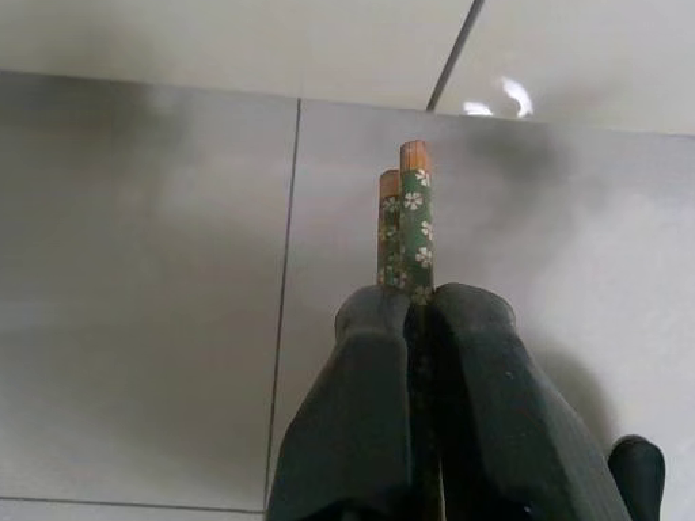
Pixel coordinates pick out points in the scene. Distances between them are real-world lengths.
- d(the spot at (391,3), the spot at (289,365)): 0.433 m
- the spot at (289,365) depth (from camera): 0.681 m
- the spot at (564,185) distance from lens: 0.698 m
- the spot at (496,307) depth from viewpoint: 0.085 m
